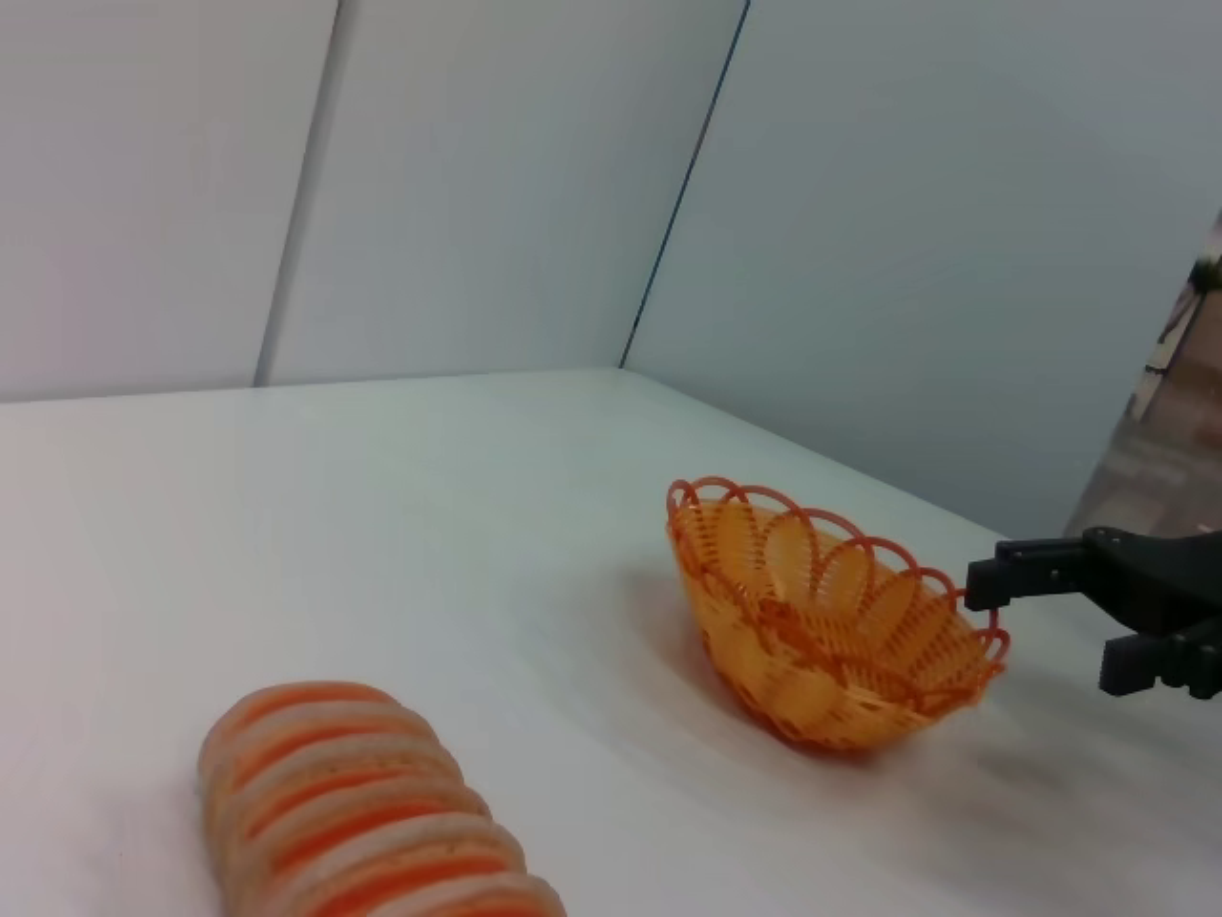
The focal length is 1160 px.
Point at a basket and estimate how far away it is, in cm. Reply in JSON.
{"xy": [884, 644], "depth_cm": 49.0}
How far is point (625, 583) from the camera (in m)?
0.518
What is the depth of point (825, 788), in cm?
40.3
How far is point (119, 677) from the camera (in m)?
0.332
